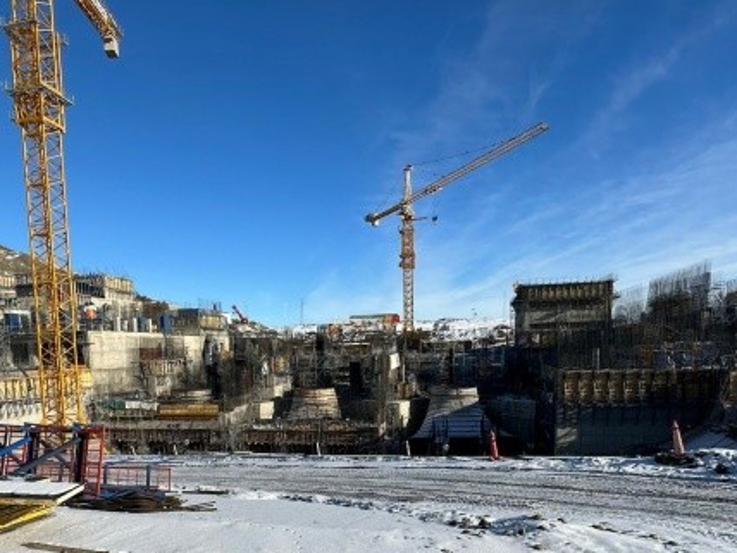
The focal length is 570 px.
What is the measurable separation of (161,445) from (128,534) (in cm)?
1680

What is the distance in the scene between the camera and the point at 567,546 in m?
8.83

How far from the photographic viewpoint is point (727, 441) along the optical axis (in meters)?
21.0

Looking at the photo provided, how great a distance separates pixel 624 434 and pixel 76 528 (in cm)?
2206

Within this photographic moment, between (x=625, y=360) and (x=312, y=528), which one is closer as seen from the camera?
(x=312, y=528)

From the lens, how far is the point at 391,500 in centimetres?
1271

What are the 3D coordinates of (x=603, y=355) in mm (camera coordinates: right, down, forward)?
(13476, 4670, 34636)

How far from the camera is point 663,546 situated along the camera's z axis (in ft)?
29.4

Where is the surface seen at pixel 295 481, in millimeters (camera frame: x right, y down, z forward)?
(-1988, 5404, 14840)

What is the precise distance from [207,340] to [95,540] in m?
42.3

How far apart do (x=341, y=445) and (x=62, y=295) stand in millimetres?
18502

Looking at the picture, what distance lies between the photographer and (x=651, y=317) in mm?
41107

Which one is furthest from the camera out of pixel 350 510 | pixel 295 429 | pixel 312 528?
pixel 295 429

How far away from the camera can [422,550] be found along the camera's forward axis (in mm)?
8474

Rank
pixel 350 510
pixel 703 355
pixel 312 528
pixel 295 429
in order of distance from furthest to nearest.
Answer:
pixel 703 355, pixel 295 429, pixel 350 510, pixel 312 528

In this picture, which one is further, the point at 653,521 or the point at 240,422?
the point at 240,422

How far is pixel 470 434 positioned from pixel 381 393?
6271 millimetres

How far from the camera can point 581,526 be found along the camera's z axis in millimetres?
9888

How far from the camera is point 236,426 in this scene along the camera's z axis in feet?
79.0

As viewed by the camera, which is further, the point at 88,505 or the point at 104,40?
the point at 104,40

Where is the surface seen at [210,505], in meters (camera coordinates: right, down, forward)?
(-3.17, 4.57, 11.06)

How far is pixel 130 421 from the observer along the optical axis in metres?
26.5

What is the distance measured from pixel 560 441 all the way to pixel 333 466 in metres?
12.2
